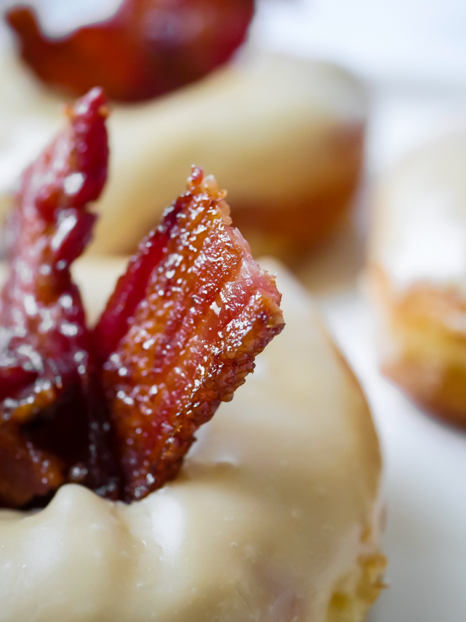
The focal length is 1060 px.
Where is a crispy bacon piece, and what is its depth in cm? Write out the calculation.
Position in the image: (182, 333)
Edges: (132, 499), (221, 191)
Span in pixels = sqrt((221 - 132)^2 + (499 - 191)^2) = 321 px
Physical span ≈ 4.2 cm
Distance from the camera = focal length * physical span / span in pixels = 1060 * 4.2 / 321 = 13.9 cm
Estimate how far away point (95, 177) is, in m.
0.15
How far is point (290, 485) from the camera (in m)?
0.14
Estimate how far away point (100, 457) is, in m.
0.15
